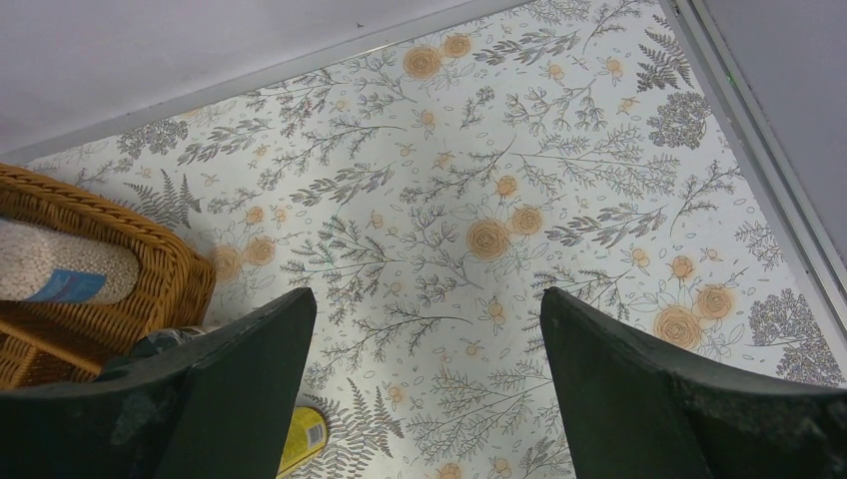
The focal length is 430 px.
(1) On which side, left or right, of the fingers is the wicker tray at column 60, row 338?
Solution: left
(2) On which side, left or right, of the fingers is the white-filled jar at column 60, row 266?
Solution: left
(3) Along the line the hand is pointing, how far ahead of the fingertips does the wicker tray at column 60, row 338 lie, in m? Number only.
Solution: 0.099
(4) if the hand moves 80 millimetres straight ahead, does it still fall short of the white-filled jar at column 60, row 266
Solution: Yes.
